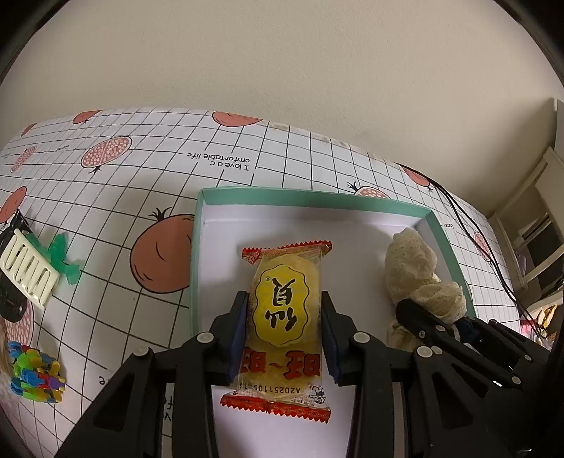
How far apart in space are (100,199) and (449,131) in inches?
20.01

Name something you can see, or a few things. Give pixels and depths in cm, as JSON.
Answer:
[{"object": "snack packet", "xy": [286, 317], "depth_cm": 9.9}, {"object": "bench", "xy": [148, 166], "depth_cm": 17.6}, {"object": "shallow box", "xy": [310, 199], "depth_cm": 16.1}]

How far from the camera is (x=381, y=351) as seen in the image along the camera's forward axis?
0.066 meters

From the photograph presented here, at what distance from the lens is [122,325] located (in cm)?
10.3

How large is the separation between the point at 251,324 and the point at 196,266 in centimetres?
4.4

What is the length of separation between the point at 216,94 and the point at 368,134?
0.842ft

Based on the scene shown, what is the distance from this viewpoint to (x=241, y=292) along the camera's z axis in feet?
0.355

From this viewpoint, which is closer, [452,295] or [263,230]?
[452,295]

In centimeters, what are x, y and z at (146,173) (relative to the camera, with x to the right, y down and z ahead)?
(-12.8, -6.5, 17.0)

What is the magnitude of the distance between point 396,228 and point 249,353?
0.600ft

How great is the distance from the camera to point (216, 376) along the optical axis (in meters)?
0.063

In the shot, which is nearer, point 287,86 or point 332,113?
point 287,86

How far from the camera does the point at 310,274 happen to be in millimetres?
106

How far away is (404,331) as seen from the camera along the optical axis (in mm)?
124

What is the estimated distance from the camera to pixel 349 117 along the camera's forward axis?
29.3cm

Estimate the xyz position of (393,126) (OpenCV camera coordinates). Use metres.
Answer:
(0.189, -0.194, 0.289)

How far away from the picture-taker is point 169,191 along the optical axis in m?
0.165

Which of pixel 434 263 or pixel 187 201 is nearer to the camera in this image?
pixel 434 263
